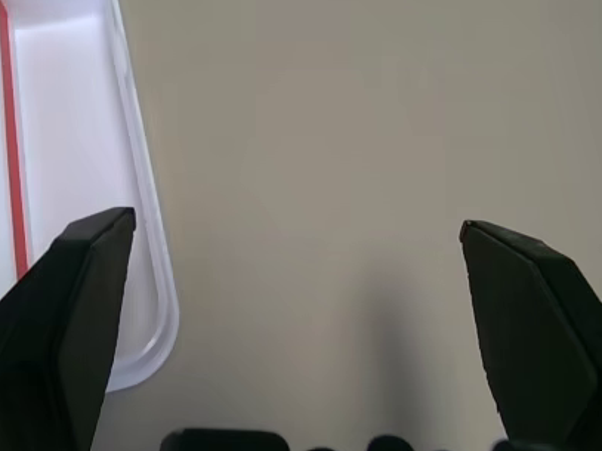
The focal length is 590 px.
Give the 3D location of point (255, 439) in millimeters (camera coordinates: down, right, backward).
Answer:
(23, -5, -63)

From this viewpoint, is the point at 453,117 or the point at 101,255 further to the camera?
the point at 453,117

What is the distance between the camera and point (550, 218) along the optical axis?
0.601ft

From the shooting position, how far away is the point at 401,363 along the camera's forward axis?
0.519 feet

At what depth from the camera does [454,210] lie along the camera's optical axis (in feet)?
0.596

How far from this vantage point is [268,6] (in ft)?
0.699

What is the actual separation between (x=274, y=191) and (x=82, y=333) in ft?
0.310

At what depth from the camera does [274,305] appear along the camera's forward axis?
6.30 inches

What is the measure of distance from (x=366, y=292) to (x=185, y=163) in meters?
0.067

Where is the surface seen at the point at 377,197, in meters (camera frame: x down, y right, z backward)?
(-0.009, 0.023, -0.181)

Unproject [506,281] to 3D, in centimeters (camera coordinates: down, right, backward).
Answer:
(1.0, 3.6, -10.5)

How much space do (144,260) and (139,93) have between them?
2.44 inches

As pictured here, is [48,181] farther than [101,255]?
Yes

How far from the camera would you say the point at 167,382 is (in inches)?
5.82

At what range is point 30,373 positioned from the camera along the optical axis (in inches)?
2.96

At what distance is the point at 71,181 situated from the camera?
171 mm

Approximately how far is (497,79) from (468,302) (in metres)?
0.086

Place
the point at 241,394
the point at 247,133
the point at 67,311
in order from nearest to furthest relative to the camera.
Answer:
the point at 67,311 < the point at 241,394 < the point at 247,133

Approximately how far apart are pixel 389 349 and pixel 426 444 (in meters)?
0.025

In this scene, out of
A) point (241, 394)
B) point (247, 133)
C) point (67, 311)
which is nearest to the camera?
point (67, 311)

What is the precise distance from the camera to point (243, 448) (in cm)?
6.2

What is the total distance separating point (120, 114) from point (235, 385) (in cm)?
9.3

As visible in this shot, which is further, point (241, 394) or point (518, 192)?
point (518, 192)
